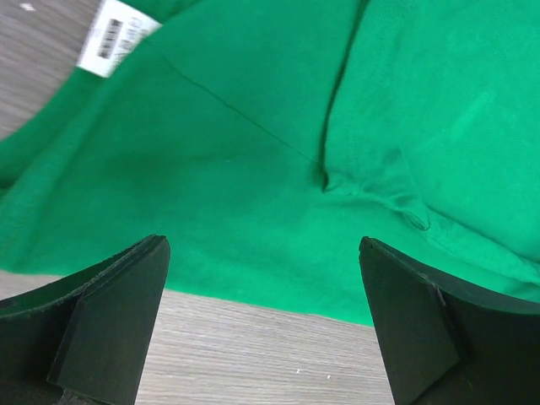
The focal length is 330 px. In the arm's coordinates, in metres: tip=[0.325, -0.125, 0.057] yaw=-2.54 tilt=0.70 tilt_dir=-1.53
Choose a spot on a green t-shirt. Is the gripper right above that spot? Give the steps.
Green t-shirt: at (248, 138)
Going straight down, the gripper lands at: (235, 218)
Error right in the image ≈ 0.007 m
Error up in the image ≈ 0.044 m
Image right, in the arm's axes = (cos(yaw), sin(yaw)) = (cos(-2.54), sin(-2.54)) = (-0.824, -0.566)
Image up, in the arm's axes = (-sin(yaw), cos(yaw)) = (0.566, -0.824)
Move = error right * image right + error up * image up = 0.007 * (-0.824, -0.566) + 0.044 * (0.566, -0.824) = (0.019, -0.040) m
Goal = tip + move = (0.325, -0.125) + (0.019, -0.040) = (0.344, -0.165) m
Length of the move = sqrt(0.019^2 + (-0.040)^2) = 0.044 m
Lined up (within 0.02 m)? 0.044 >= 0.02, so no
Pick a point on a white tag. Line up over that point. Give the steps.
White tag: at (121, 25)
Going straight down, the gripper lands at: (235, 218)
Error right in the image ≈ -0.048 m
Error up in the image ≈ 0.092 m
Image right, in the arm's axes = (cos(yaw), sin(yaw)) = (cos(-2.54), sin(-2.54)) = (-0.824, -0.566)
Image up, in the arm's axes = (-sin(yaw), cos(yaw)) = (0.566, -0.824)
Move = error right * image right + error up * image up = -0.048 * (-0.824, -0.566) + 0.092 * (0.566, -0.824) = (0.092, -0.049) m
Goal = tip + move = (0.325, -0.125) + (0.092, -0.049) = (0.417, -0.174) m
Length of the move = sqrt(0.092^2 + (-0.049)^2) = 0.104 m
Lined up before moving (within 0.02 m)? 0.104 >= 0.02, so no
